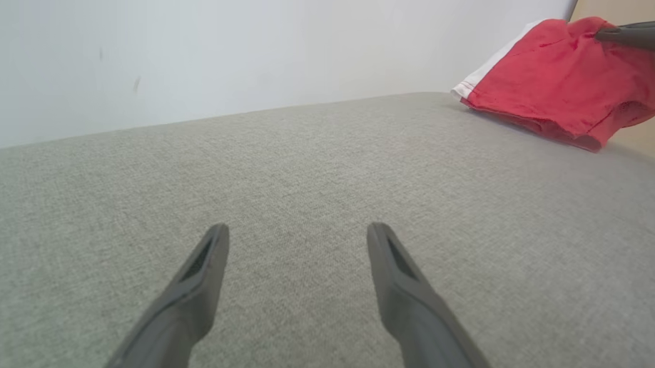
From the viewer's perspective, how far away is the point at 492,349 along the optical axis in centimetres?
11.7

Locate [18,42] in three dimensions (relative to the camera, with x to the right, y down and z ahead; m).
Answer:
(-0.305, -0.143, 0.329)

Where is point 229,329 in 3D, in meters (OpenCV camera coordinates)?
(-0.031, 0.047, 0.105)

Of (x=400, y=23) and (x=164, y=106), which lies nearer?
(x=164, y=106)

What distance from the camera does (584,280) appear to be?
0.160m

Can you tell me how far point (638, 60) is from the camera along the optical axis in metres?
0.346

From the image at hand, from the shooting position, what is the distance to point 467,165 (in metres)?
0.261

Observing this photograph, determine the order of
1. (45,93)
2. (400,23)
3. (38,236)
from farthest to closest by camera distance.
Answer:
(400,23), (45,93), (38,236)

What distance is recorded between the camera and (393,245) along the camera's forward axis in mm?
97

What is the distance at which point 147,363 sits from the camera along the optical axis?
0.057 meters

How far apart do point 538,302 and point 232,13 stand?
0.474m

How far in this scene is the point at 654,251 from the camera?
196mm

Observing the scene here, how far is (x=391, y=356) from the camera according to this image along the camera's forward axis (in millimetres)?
107

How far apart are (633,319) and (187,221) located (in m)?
0.193

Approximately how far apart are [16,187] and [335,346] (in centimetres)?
17.6

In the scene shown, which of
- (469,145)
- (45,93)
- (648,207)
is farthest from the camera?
(45,93)

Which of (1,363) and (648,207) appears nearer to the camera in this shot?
(1,363)

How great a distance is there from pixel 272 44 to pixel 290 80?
2.44 inches

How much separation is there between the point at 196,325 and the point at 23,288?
78 mm

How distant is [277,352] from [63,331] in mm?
66

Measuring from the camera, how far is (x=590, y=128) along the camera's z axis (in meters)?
0.344

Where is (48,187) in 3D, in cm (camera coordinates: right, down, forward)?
(-14.0, 0.1, 16.3)

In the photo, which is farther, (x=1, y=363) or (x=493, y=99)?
(x=493, y=99)
